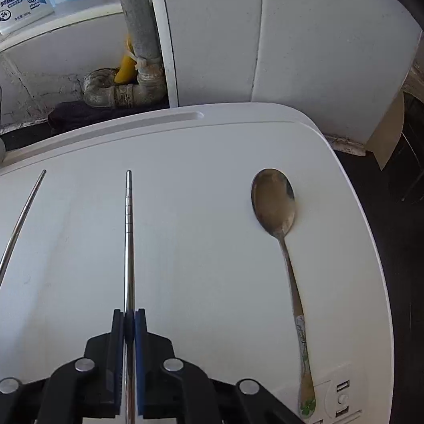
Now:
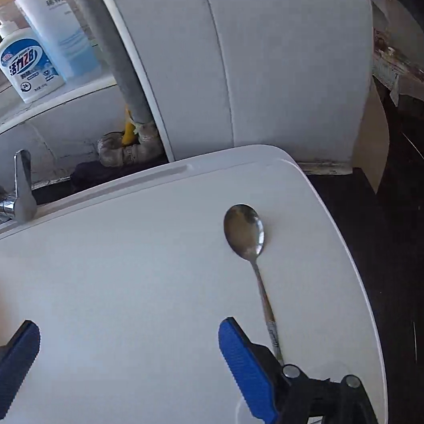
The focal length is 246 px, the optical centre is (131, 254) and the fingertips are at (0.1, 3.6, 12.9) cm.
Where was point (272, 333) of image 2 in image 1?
[300, 329]
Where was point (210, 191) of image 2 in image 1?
[228, 147]
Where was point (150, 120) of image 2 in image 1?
[157, 56]
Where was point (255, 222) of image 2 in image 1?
[289, 193]
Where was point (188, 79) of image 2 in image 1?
[215, 14]
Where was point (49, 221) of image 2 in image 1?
[20, 169]
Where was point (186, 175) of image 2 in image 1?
[197, 124]
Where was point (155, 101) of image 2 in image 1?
[168, 33]
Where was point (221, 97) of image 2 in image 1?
[250, 42]
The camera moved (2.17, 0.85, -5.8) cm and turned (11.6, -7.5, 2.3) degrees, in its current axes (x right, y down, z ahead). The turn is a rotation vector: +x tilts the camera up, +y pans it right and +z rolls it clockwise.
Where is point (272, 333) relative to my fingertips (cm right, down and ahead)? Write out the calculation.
Same point in image 1: (300, 329)
Lens distortion: too large to triangulate
Depth by eye ≈ 16.1 cm
Right of the camera ≈ 11.0 cm
Down from the camera ≈ 6.1 cm
Offset = (right, down, depth) - fingertips = (11.0, 6.1, 16.1) - (0.1, 3.6, 12.9) = (10.9, 2.5, 3.2) cm
Between the fingers? no
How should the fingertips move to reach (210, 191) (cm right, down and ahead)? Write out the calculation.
Same point in image 1: (228, 147)
Lens distortion: too large to triangulate
Depth by eye ≈ 25.1 cm
Right of the camera ≈ 8.6 cm
Down from the camera ≈ -6.9 cm
Offset = (right, down, depth) - fingertips = (8.6, -6.9, 25.1) - (0.1, 3.6, 12.9) = (8.5, -10.5, 12.2) cm
Between the fingers? no
